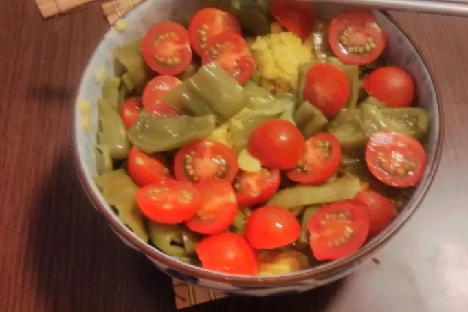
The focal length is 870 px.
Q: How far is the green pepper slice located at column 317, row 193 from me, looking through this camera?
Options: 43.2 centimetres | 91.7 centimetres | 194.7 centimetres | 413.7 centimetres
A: 43.2 centimetres
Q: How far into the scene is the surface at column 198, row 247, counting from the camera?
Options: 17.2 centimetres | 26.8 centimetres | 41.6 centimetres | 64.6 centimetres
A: 41.6 centimetres
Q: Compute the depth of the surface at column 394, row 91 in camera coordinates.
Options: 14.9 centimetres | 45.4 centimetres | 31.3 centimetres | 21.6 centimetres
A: 45.4 centimetres
